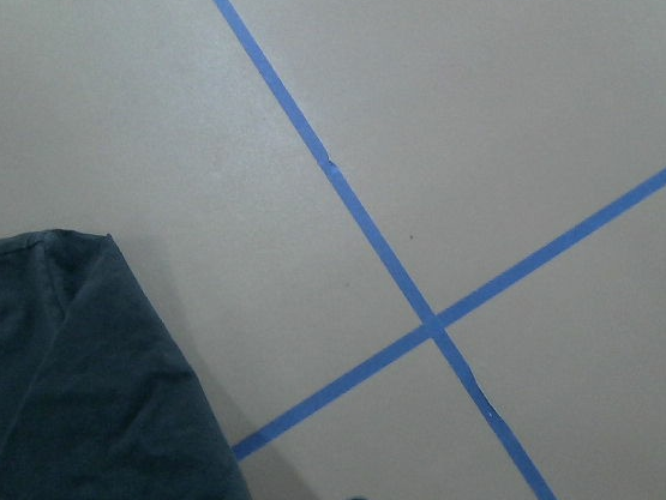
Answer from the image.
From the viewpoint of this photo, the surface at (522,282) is 0.369 metres away.
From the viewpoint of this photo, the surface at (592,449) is 0.342 metres away.
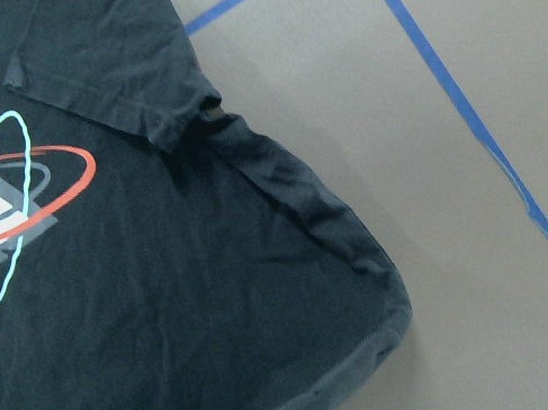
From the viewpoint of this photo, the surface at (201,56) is 0.410 metres away.
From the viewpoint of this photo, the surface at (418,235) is 0.369 metres away.
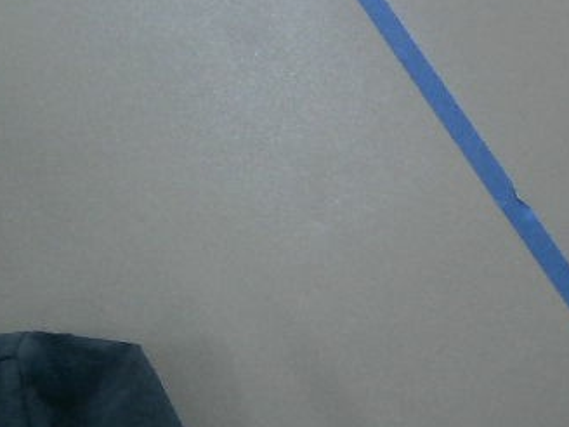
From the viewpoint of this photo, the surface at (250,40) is 0.341 metres away.
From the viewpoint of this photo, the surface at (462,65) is 0.330 metres away.
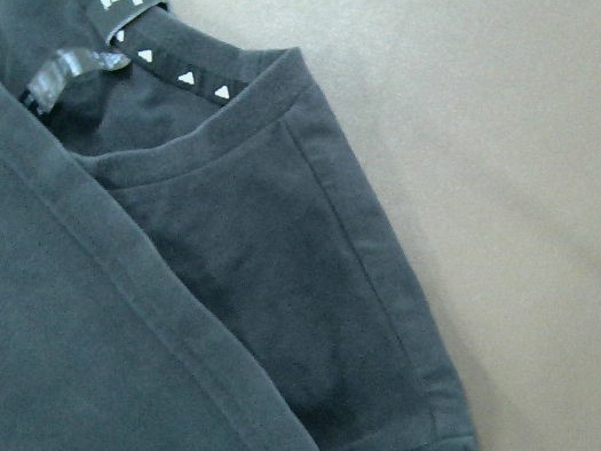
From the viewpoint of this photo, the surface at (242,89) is 0.209 metres away.
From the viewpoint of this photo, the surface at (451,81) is 0.193 metres away.
